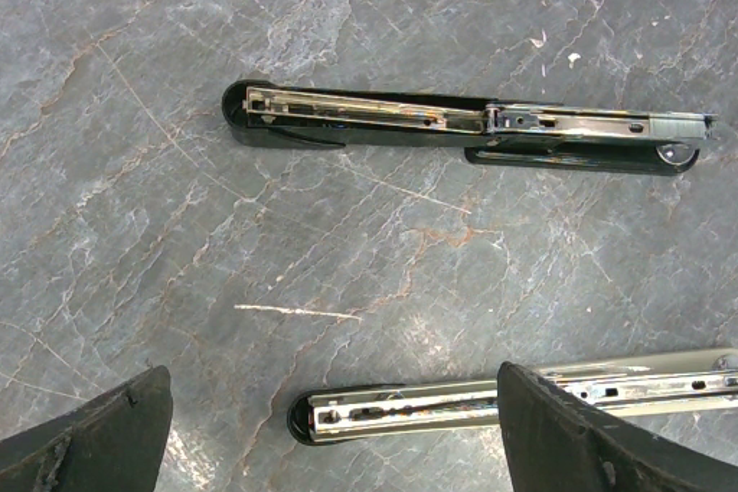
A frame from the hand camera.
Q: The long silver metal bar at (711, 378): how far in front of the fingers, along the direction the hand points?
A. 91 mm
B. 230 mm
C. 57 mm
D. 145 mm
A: A.
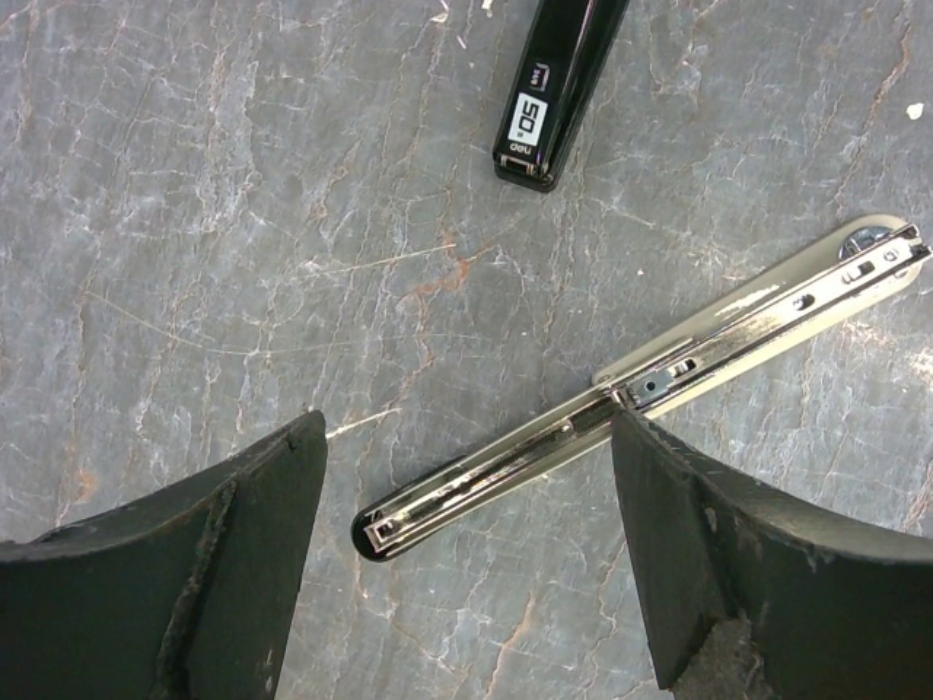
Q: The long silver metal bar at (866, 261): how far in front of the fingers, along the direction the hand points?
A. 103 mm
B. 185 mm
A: A.
